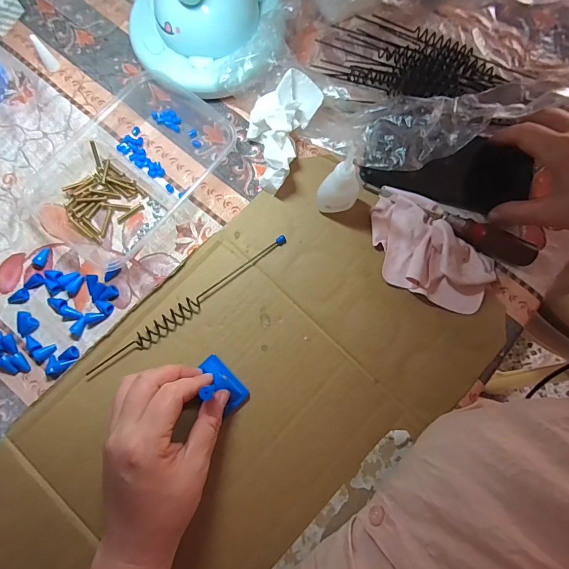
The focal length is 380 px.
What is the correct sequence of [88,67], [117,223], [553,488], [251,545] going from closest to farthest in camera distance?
1. [553,488]
2. [251,545]
3. [117,223]
4. [88,67]

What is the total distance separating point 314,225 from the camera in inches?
13.27

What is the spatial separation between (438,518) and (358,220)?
227 mm

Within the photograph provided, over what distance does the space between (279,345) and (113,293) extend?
150 millimetres

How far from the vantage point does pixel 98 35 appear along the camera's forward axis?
0.387 m

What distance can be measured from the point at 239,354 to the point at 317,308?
7.7 centimetres

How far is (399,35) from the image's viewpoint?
0.376 m

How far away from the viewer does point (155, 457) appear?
0.236m

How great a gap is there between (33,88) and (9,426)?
318mm

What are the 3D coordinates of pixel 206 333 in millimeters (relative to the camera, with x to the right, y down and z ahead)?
(-66, 41, 315)

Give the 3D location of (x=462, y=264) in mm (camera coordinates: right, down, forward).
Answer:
(153, -17, 324)

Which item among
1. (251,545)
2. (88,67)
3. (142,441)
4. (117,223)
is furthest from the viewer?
(88,67)

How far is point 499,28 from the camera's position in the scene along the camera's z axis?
1.256ft

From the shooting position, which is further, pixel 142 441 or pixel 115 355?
pixel 115 355

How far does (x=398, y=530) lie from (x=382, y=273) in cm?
18.6

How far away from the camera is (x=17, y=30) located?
0.389 metres

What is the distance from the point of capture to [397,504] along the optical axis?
24.2 cm

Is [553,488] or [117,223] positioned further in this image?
[117,223]

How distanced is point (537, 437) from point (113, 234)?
35.5 centimetres

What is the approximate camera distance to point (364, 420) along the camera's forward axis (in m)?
0.303

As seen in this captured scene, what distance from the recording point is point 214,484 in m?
0.293

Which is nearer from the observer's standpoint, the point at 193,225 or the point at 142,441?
the point at 142,441

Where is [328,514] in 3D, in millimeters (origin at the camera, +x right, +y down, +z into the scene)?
(34, 178, 291)
